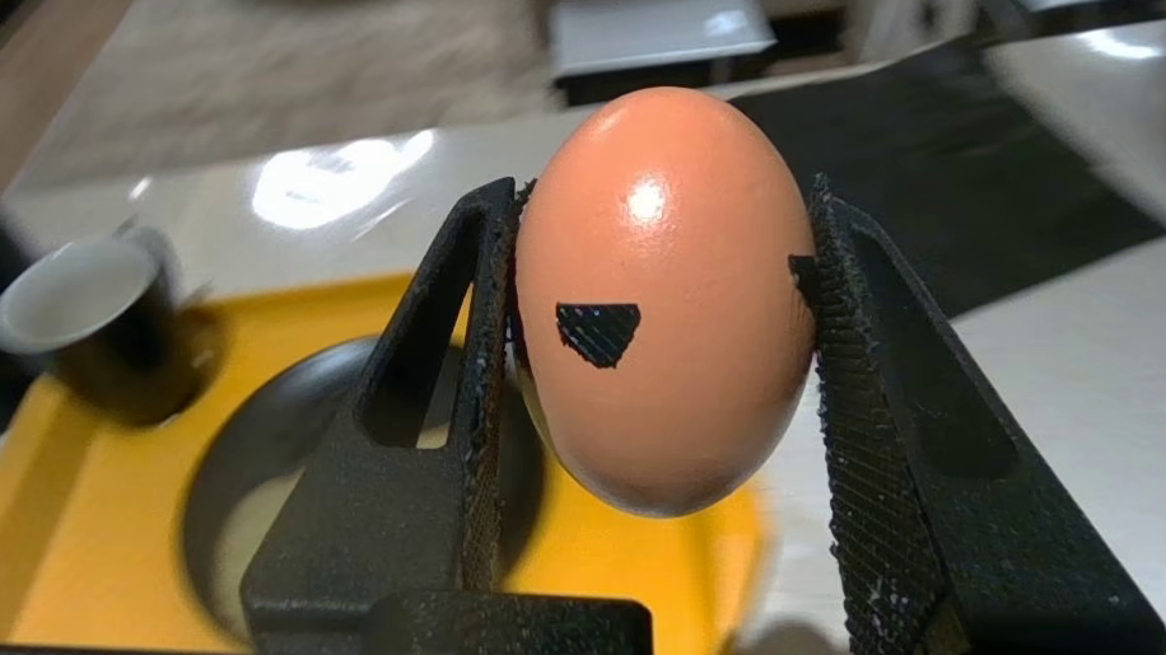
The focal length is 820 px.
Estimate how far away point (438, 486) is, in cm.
7.5
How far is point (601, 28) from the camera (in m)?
1.936
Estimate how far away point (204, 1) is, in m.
2.976
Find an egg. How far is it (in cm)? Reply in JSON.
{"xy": [663, 298], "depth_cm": 9.5}
